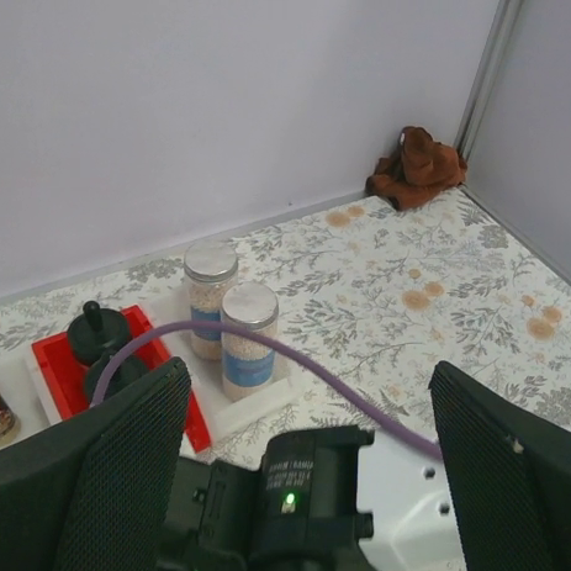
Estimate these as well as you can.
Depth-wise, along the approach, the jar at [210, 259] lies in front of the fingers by three hundred nineteen millimetres.
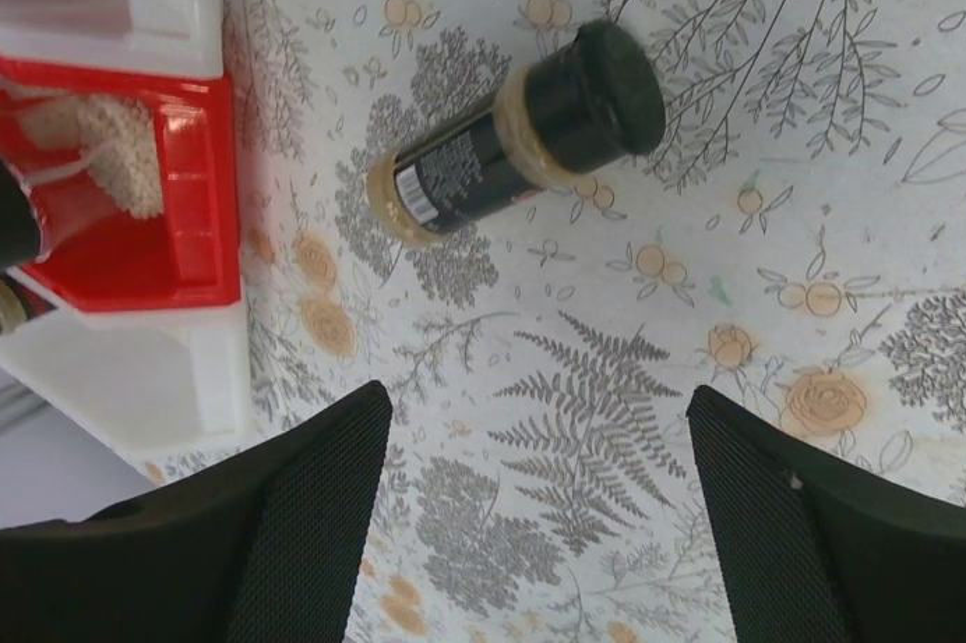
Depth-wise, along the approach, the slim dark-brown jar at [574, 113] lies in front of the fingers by seventy millimetres.
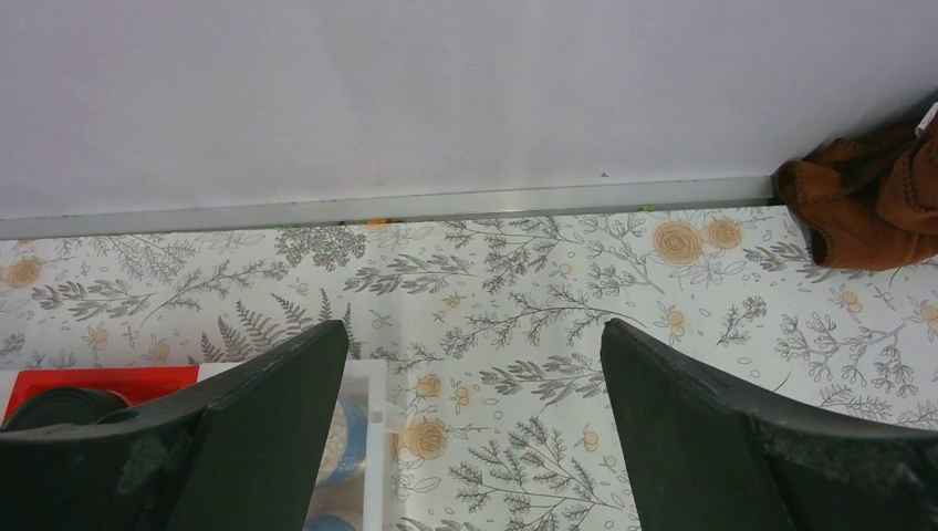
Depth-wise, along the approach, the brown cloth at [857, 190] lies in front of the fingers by two hundred twelve millimetres.
